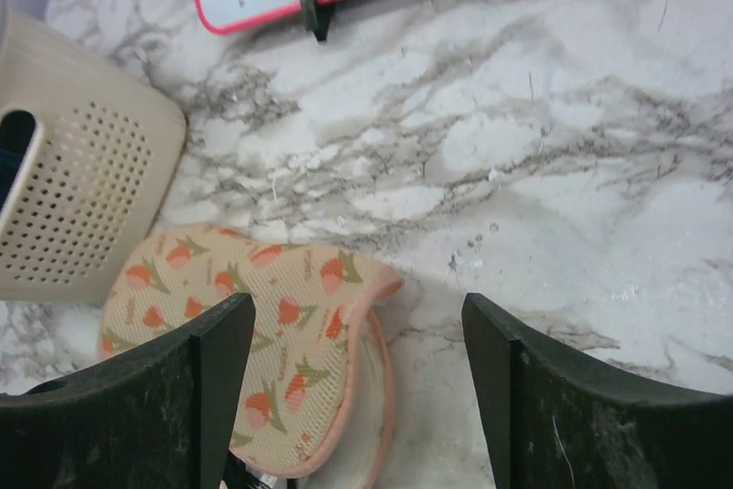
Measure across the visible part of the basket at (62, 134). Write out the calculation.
Real span: about 23.8 cm
Edge pixels: (63, 36), (63, 300)
Span in the image = 300 - 36 = 264 px
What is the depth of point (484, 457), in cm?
27.1
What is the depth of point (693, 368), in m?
0.230
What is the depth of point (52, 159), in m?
0.355
